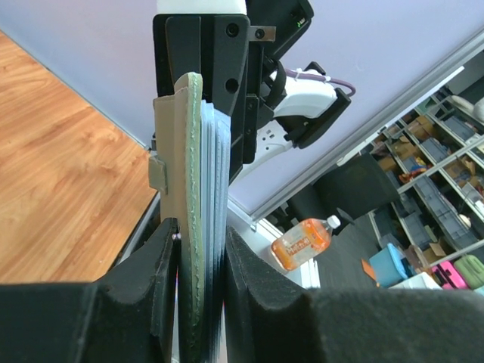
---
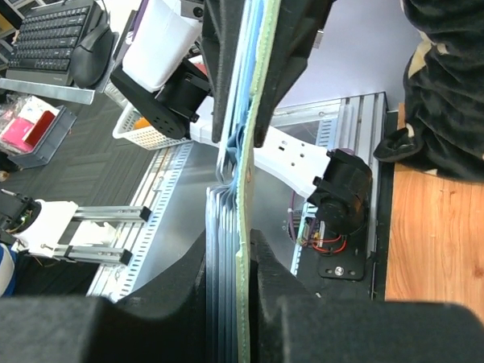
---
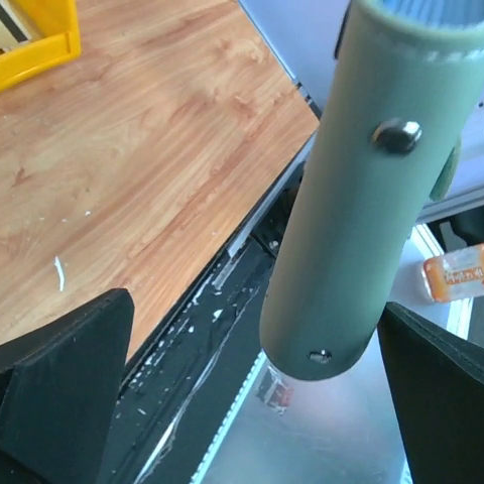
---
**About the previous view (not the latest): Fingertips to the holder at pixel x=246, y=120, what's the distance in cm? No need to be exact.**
Roughly 5 centimeters.

